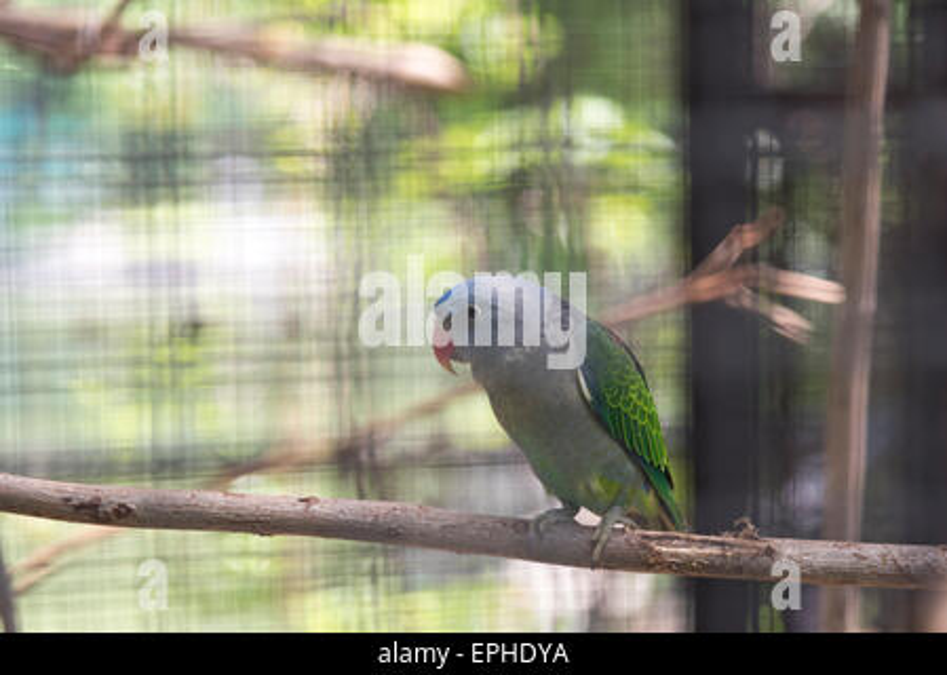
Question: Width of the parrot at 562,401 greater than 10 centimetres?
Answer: no

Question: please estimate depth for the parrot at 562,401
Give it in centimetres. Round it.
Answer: Looking through the camera, the parrot at 562,401 is about 74 centimetres away.

